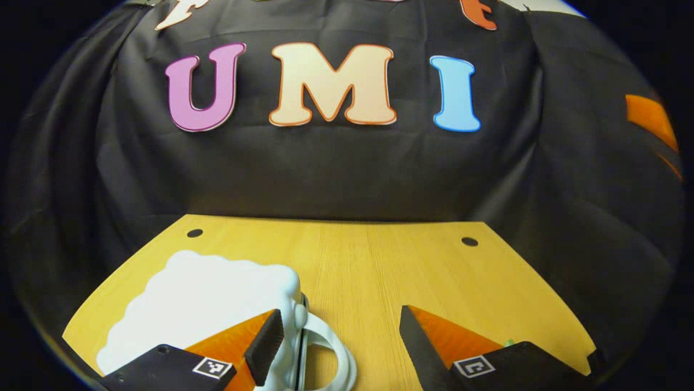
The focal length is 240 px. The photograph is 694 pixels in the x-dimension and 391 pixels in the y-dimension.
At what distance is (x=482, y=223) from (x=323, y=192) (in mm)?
562

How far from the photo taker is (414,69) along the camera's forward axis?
1.740 ft

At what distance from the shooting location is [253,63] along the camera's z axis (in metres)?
0.50

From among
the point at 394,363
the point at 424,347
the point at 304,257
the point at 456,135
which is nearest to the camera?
the point at 424,347

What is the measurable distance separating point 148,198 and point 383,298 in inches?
35.10

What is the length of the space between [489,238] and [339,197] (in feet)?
1.61

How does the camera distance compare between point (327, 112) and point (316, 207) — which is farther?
point (316, 207)

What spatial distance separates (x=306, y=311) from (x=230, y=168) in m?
0.54

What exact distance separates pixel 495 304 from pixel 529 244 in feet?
1.54

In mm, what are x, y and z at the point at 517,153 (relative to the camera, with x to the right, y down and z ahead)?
(586, -178, 625)

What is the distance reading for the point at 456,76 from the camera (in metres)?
0.53

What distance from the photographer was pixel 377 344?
27.7 cm

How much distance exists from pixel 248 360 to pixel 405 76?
0.68 m

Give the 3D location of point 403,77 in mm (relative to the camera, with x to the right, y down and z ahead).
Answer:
(152, -365, 538)

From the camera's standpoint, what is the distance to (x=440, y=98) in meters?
0.56

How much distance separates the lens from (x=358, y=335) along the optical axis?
29.5 cm

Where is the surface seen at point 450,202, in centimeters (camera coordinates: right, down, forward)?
(33.3, 2.0, 69.4)

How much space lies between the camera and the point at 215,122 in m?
0.56

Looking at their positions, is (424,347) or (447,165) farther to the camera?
(447,165)

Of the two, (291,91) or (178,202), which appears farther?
(178,202)

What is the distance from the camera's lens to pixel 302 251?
0.53 meters

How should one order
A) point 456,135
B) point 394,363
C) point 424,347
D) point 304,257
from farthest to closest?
point 456,135 → point 304,257 → point 394,363 → point 424,347

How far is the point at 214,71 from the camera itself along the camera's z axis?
495 millimetres
